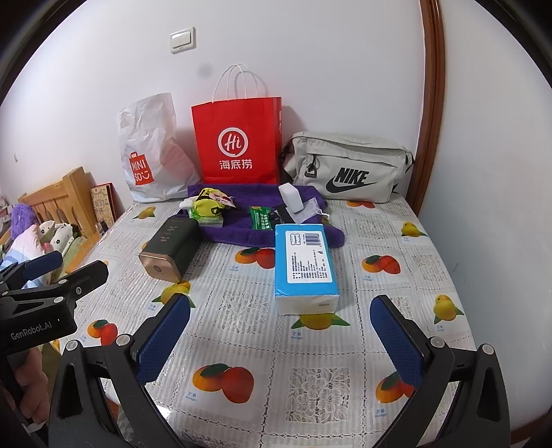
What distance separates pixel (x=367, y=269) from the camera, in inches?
Roughly 14.9 in from the viewpoint.

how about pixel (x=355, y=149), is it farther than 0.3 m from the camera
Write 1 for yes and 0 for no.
1

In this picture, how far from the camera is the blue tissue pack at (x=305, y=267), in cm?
The blue tissue pack at (x=305, y=267) sits about 31.0 cm away.

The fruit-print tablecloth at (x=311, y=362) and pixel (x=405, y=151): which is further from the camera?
Pixel (x=405, y=151) sits farther back.

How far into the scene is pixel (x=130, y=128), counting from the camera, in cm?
41.8 cm from the camera.

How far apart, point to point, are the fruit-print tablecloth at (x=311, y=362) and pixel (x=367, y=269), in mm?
Close to 209 mm.

